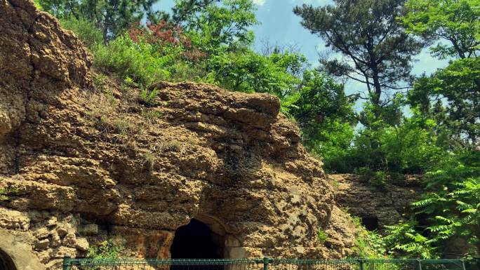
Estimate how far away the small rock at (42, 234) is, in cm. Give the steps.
Opposite edges: (33, 233), (50, 233)
Real span ≈ 30.2 cm
Span in the image = 50 − 33 = 17 px
Focal length ≈ 380 px
Depth = focal length × real span / span in the image = 380 × 30.2 / 17 = 675.1 cm
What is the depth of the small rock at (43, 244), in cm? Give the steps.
Opposite edges: (34, 246), (50, 242)
Real span ≈ 29.2 cm
Span in the image = √((50 − 34)² + (246 − 242)²) = 16 px
Depth = focal length × real span / span in the image = 380 × 29.2 / 16 = 693.5 cm
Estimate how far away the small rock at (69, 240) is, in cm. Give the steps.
Opposite edges: (60, 238), (76, 238)
Real span ≈ 31.1 cm
Span in the image = 76 − 60 = 16 px
Depth = focal length × real span / span in the image = 380 × 31.1 / 16 = 738.6 cm
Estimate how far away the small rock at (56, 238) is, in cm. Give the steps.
Opposite edges: (54, 230), (57, 246)
Real span ≈ 30.8 cm
Span in the image = √((57 − 54)² + (246 − 230)²) = 16 px
Depth = focal length × real span / span in the image = 380 × 30.8 / 16 = 731.5 cm
